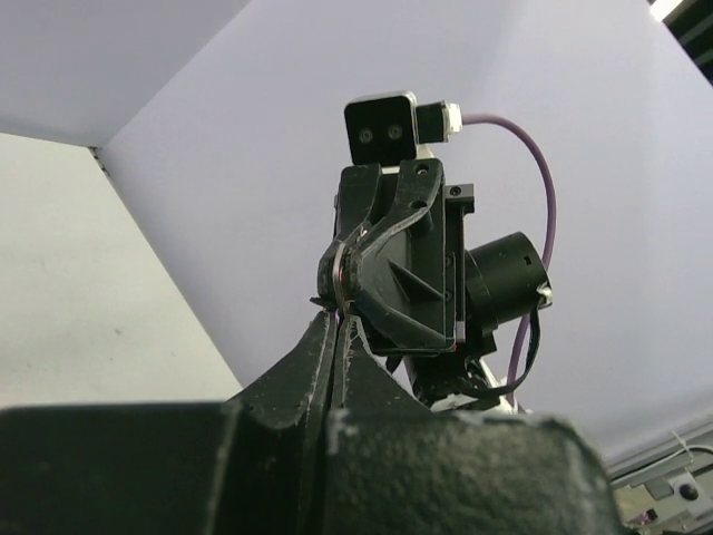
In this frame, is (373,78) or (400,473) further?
(373,78)

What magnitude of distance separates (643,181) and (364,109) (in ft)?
2.02

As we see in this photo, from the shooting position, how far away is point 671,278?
0.69m

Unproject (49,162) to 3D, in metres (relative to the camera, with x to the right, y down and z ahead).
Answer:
(-0.534, -0.194, 0.760)

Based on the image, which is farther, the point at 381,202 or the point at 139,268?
the point at 139,268

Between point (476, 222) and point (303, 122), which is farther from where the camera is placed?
point (303, 122)

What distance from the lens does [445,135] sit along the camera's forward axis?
271mm

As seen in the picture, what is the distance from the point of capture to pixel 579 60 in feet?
2.24

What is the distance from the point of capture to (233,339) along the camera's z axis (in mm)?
891

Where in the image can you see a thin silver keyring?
(339, 279)

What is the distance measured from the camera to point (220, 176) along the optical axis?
0.86 metres

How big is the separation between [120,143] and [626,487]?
113.2 centimetres

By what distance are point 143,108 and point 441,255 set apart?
0.88 m

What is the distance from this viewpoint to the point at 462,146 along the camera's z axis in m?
0.74

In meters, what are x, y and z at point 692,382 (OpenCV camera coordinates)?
(0.542, 0.177, 0.693)

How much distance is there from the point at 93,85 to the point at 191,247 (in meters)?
0.33

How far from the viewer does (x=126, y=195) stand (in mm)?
885

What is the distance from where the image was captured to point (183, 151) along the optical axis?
2.861 feet
